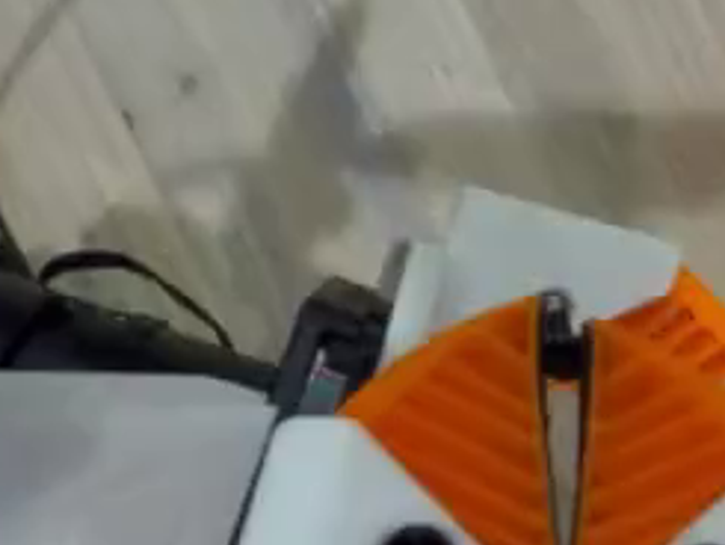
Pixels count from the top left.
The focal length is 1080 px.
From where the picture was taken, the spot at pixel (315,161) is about forty-three centimetres away.
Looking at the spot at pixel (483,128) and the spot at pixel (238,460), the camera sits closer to the spot at pixel (238,460).
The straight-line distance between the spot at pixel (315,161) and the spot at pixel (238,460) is twenty-two centimetres.
